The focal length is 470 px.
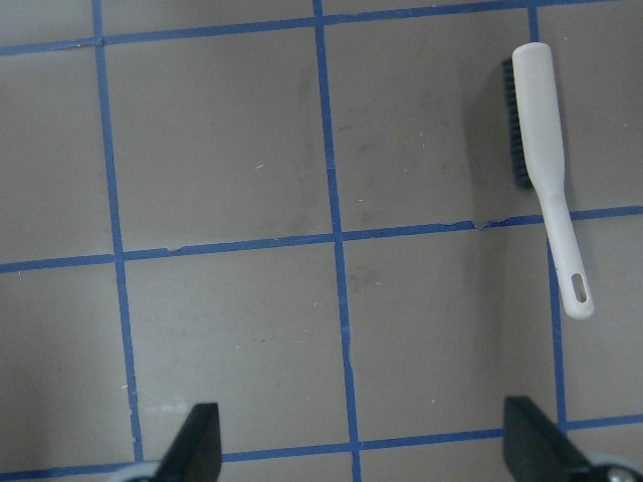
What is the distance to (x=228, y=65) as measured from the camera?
0.509m

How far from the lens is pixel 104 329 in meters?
0.520

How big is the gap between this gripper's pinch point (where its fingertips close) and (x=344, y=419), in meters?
0.393

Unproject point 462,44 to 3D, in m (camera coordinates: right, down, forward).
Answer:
(0.153, -0.216, 0.509)

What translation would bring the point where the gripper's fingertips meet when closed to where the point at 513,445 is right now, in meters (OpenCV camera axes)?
(0.045, 0.003, -0.022)

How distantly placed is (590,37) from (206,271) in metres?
0.495

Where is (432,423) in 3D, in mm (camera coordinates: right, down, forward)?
(124, 205, 528)

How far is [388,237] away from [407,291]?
0.211ft

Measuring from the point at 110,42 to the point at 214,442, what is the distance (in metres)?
0.501

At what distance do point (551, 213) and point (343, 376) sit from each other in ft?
0.914

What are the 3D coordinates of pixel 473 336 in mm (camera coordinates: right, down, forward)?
(170, 106, 524)

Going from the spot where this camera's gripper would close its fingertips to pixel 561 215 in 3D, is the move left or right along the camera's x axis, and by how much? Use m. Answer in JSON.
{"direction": "right", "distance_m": 0.224}

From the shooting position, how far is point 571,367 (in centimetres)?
52.6

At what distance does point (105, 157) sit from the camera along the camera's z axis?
0.512 meters

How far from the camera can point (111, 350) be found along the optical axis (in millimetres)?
521

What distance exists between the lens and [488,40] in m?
0.509

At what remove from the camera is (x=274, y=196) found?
515mm

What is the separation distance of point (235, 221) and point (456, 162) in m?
0.253

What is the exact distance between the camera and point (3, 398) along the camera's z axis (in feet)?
1.715

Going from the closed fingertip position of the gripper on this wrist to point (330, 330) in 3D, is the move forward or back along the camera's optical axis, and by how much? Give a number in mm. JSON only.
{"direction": "forward", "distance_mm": 362}

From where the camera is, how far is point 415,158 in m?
0.515

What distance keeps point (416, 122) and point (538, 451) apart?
43.6 cm
